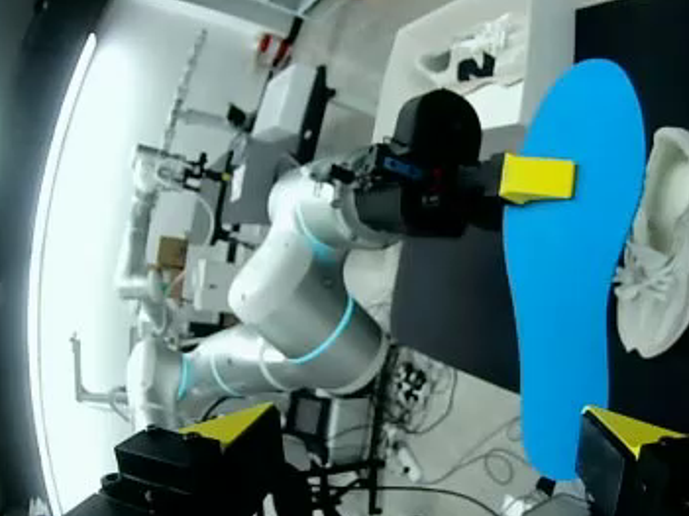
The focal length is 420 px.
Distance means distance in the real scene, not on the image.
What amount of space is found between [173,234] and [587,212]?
14.300ft

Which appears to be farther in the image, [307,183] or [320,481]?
[320,481]

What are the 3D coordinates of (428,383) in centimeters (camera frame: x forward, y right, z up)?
(184.6, 37.9, -58.6)

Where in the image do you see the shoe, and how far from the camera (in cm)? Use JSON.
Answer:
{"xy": [666, 246], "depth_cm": 37.3}

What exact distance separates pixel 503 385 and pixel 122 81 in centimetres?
485.1

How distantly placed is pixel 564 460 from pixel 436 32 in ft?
2.687

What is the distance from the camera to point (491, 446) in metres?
1.496

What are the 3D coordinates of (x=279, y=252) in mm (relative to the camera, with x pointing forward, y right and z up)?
(397, -63, 6)

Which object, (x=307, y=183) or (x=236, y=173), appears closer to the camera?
(x=307, y=183)

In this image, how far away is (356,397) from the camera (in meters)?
2.020

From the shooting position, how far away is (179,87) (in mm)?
3652

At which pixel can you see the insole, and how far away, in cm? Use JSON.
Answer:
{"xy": [568, 256], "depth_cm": 19.5}

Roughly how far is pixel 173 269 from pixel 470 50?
13.043 ft

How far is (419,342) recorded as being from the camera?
2.764 feet

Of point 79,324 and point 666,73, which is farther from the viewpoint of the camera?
point 79,324

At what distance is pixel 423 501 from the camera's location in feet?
5.852

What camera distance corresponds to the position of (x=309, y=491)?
2099mm

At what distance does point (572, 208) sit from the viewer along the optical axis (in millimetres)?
196

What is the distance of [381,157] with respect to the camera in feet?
0.817
